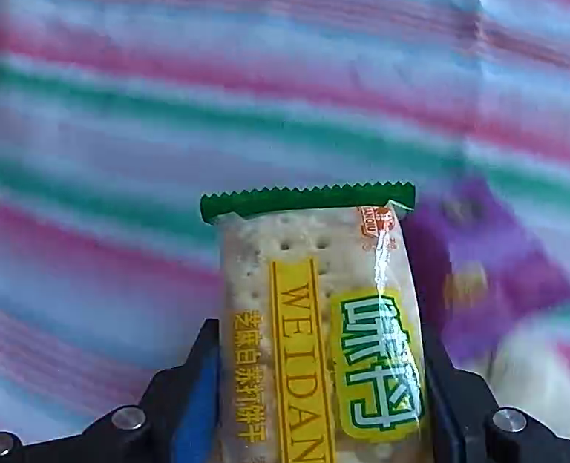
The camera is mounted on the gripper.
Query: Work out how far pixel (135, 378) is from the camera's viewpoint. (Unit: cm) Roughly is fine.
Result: About 15 cm.
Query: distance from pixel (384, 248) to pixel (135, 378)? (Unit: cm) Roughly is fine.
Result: About 10 cm.
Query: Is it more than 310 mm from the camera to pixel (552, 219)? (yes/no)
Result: No.
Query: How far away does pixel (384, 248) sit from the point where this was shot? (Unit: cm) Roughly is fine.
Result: About 10 cm.
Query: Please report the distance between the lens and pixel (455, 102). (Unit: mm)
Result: About 169 mm.
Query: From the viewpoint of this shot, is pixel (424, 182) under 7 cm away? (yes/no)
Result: No.
